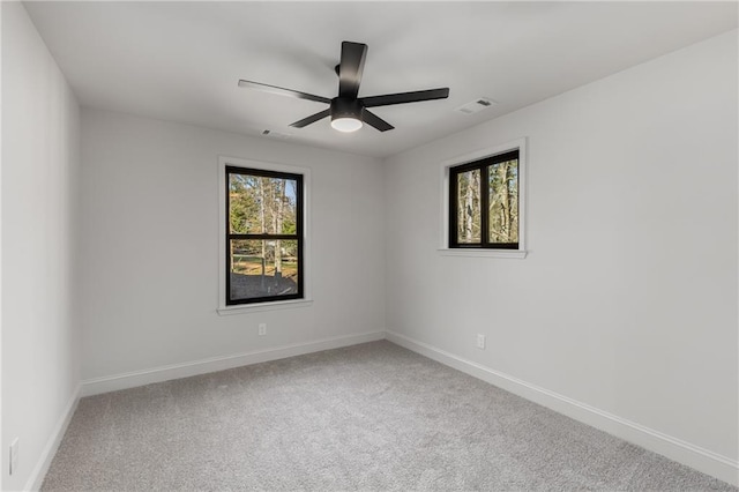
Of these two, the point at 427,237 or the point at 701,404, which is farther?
the point at 427,237

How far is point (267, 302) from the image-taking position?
403 centimetres

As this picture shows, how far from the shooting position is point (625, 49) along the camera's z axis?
2.17 metres

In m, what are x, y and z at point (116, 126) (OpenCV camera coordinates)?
(-2.16, -1.02, 3.18)

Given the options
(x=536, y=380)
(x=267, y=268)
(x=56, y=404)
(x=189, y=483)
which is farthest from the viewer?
(x=267, y=268)

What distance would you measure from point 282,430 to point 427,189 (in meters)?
2.74

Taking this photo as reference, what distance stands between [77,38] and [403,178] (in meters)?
3.16

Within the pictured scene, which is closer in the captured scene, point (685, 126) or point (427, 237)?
point (685, 126)

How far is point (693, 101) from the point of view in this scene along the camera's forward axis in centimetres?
214

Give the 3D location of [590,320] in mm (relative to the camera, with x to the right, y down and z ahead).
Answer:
(1555, 524, 2627)

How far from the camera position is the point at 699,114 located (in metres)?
2.11

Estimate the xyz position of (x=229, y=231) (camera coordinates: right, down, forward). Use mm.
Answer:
(-1446, -149, 3850)

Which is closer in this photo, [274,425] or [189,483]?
[189,483]

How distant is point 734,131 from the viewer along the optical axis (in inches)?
78.1

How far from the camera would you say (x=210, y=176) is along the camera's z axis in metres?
3.64

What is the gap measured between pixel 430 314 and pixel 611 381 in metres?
1.86

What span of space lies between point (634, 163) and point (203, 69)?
283cm

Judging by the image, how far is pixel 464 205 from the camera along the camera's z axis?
3822mm

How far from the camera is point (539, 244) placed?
2.96m

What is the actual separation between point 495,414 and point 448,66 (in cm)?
245

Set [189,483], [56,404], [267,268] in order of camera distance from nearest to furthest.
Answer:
[189,483] < [56,404] < [267,268]

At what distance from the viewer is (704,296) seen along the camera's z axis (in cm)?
209

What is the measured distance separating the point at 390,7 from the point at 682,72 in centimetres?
177
